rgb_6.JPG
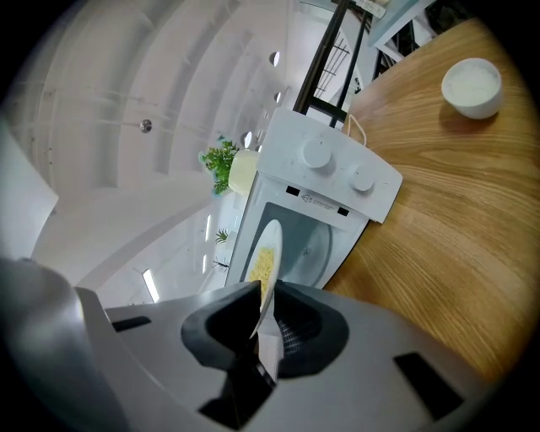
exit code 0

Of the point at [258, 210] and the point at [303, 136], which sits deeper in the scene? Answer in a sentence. Of the point at [258, 210] and the point at [303, 136], the more remote from the camera is the point at [258, 210].
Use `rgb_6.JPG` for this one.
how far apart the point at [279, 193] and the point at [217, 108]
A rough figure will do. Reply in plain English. Straight-line distance, the point at [279, 193] to the point at [217, 108]: 4478 millimetres.
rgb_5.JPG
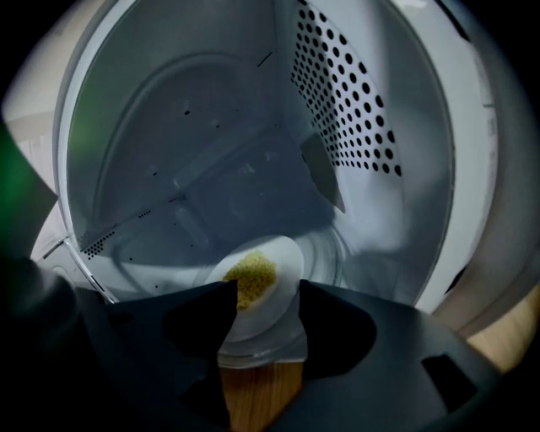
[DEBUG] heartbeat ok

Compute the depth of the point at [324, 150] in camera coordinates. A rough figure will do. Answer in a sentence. The camera is separated from the point at [324, 150] by 79 millimetres.
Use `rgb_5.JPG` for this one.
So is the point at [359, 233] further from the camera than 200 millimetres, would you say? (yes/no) no
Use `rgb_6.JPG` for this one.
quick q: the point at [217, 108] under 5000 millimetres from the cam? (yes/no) yes
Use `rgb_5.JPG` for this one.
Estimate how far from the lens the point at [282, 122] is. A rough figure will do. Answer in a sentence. The picture puts the point at [282, 122] at a depth of 173 millimetres.
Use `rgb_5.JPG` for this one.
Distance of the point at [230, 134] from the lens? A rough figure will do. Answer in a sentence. The distance from the camera to the point at [230, 134] is 171 millimetres.
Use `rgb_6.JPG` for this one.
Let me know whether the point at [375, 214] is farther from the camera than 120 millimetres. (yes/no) yes
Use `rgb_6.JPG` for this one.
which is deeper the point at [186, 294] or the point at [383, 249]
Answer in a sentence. When the point at [186, 294] and the point at [383, 249] are compared by camera distance, the farther is the point at [186, 294].
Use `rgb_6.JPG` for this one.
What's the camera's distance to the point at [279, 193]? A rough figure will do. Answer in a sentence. The estimated depth of the point at [279, 193] from the camera is 208 millimetres.
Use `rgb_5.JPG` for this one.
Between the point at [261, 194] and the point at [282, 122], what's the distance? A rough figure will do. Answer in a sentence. In the real scene, the point at [261, 194] and the point at [282, 122] are separated by 146 millimetres, point to point.
